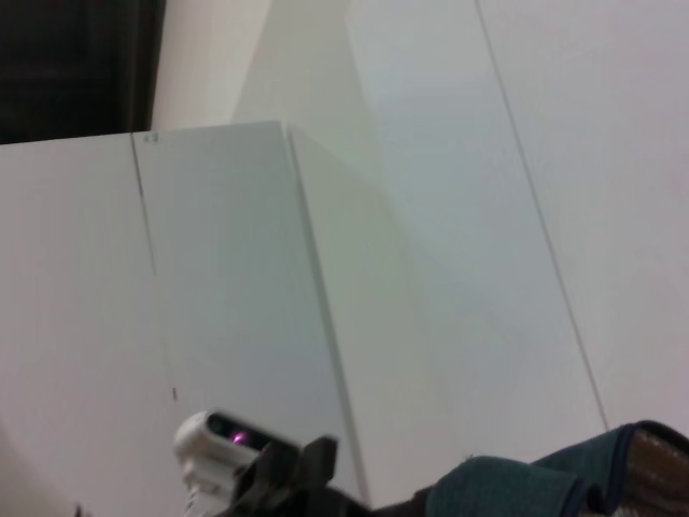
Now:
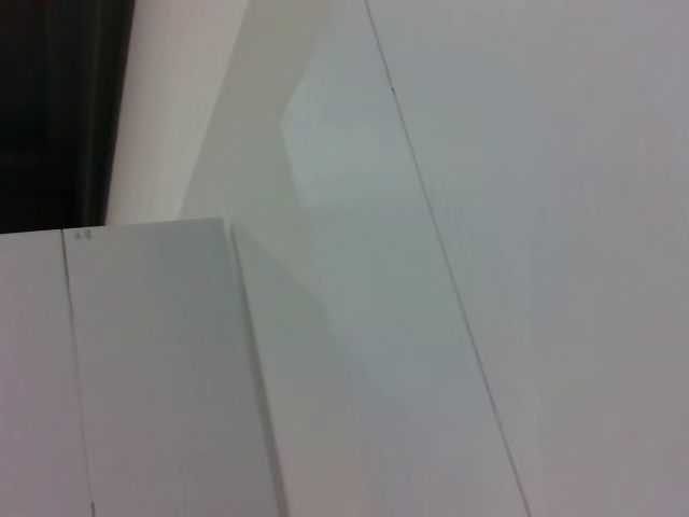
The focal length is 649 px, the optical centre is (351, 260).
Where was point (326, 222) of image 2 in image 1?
[391, 116]
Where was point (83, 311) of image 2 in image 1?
[156, 210]
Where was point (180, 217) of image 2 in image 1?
[232, 123]
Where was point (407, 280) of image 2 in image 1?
[475, 164]
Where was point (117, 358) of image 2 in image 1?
[190, 252]
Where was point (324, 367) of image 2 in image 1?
[388, 254]
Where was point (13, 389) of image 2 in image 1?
[99, 280]
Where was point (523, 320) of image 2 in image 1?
[591, 190]
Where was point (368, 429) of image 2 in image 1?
[433, 305]
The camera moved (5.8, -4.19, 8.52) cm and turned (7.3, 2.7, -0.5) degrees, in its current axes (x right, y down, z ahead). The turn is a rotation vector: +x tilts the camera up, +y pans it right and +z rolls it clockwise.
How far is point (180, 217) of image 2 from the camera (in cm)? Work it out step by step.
In image 1: (232, 123)
Lens distortion: small
Without the rotation = (232, 123) rotated by (-7.3, -2.7, 0.5) degrees = (203, 206)
Parallax in x = 203 - 180 = 23 px
Pixels from centre = 203 - 351 = -148 px
Depth = (focal length * move right - pixels from centre * move ahead) / parallax = (649 * 5.8 - (-148) * 8.52) / 23 = (3764.2 - (-1260.96)) / 23 = 5025.16 / 23 = 218.5 cm
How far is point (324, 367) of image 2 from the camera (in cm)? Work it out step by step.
In image 1: (388, 254)
Lens distortion: small
Without the rotation = (388, 254) rotated by (-7.3, -2.7, 0.5) degrees = (357, 337)
Parallax in x = 357 - 324 = 33 px
Pixels from centre = 357 - 351 = 6 px
Depth = (focal length * move right - pixels from centre * move ahead) / parallax = (649 * 5.8 - 6 * 8.52) / 33 = (3764.2 - 51.12) / 33 = 3713.08 / 33 = 112.5 cm
